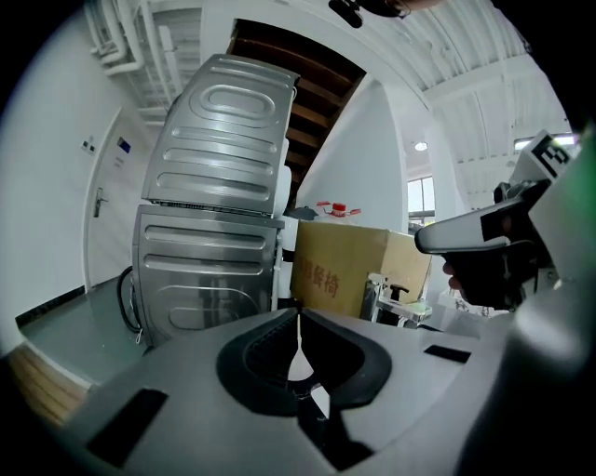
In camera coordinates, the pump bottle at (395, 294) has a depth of 0.320 m.
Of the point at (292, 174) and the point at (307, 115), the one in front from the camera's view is the point at (307, 115).
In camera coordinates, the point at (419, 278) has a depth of 0.514 m.
